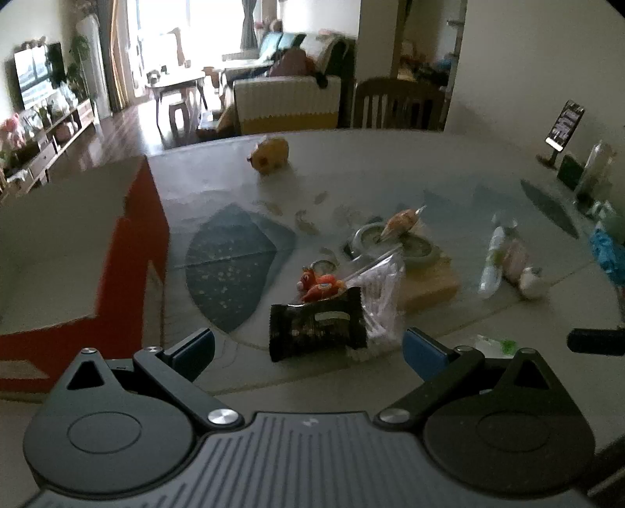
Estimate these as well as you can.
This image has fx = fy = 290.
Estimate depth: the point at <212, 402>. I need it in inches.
2.6 in
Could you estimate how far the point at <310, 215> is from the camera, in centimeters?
37.1 cm
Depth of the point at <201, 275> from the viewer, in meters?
0.297 m
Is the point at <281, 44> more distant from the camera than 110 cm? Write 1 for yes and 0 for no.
1
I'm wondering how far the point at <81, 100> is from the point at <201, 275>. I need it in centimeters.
438.5 cm
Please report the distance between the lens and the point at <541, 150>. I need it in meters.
0.702 m
